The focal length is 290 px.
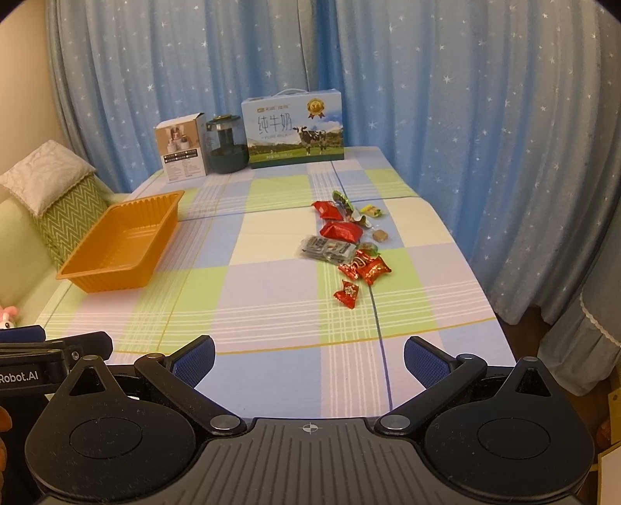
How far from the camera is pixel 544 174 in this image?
760 millimetres

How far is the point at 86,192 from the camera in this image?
108.3cm

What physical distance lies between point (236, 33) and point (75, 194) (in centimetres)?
103.1

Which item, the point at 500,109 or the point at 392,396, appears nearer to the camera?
the point at 392,396

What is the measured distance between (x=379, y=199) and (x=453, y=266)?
243 millimetres

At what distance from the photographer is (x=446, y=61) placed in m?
0.665

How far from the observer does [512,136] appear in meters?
0.775

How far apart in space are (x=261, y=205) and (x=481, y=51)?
2.814ft

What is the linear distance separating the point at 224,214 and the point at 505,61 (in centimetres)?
100.5

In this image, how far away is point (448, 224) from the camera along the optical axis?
1029 millimetres

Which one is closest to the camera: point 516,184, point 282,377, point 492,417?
point 492,417

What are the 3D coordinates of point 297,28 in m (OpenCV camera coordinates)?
(-0.040, -0.740, 0.668)

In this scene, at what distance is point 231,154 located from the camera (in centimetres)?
75.6

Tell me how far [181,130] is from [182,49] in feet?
1.627

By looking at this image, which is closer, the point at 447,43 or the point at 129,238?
the point at 129,238

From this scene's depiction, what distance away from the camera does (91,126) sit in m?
1.105

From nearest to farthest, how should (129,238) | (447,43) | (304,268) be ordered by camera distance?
(304,268), (129,238), (447,43)

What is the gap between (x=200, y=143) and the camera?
0.741m

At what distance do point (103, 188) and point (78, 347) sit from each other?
147.0 centimetres

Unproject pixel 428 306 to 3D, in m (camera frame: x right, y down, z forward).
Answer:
(0.157, 0.051, 0.364)

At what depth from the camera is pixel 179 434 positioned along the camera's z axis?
4.9 cm

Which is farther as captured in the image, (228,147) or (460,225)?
(460,225)

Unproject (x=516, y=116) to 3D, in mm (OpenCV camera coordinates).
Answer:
(719, -531, 719)
